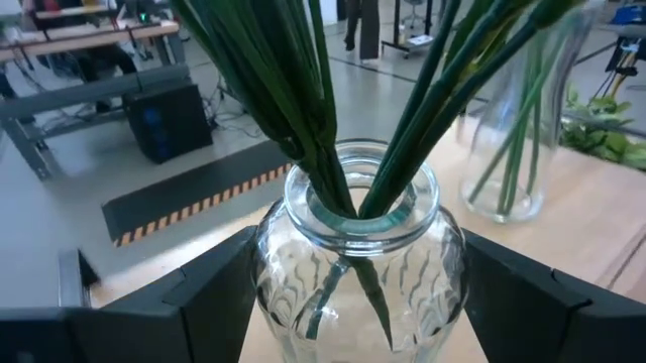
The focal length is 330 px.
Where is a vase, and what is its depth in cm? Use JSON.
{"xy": [326, 326], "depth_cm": 7.7}
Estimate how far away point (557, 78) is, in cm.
19.1
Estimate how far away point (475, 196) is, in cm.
24.3
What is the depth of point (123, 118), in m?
2.483
